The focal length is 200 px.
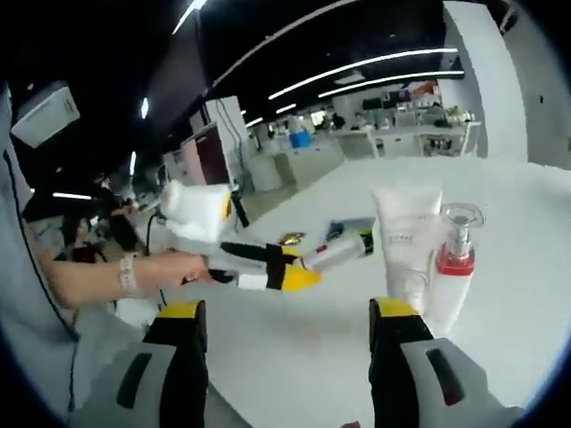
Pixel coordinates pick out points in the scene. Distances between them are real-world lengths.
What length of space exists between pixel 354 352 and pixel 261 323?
0.156 metres

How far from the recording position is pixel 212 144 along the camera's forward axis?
0.647 metres

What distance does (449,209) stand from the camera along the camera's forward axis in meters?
0.121

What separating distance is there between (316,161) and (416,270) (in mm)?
2705

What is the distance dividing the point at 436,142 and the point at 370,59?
2.395m

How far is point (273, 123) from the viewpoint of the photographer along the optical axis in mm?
4876

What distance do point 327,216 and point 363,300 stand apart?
0.326 m

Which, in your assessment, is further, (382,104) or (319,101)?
(319,101)

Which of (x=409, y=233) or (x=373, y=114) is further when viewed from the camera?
(x=373, y=114)

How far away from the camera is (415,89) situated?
3523mm

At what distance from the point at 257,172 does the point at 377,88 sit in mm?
3900

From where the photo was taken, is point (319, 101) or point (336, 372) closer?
point (336, 372)

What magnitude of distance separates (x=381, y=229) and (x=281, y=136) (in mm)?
3358

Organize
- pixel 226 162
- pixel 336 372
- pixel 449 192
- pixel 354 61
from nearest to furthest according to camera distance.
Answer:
pixel 336 372, pixel 449 192, pixel 226 162, pixel 354 61

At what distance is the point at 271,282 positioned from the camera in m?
0.211

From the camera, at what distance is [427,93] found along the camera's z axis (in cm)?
338.7

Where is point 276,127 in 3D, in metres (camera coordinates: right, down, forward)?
(-0.233, -2.241, 4.765)

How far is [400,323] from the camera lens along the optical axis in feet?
0.241

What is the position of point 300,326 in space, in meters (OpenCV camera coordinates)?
(0.022, 0.167, 0.258)

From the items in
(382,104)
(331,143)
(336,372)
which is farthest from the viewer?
(382,104)

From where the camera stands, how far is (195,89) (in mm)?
446

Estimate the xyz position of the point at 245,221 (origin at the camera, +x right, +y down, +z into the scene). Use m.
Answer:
(-0.180, 0.034, 0.886)

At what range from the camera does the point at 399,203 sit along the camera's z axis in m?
0.141
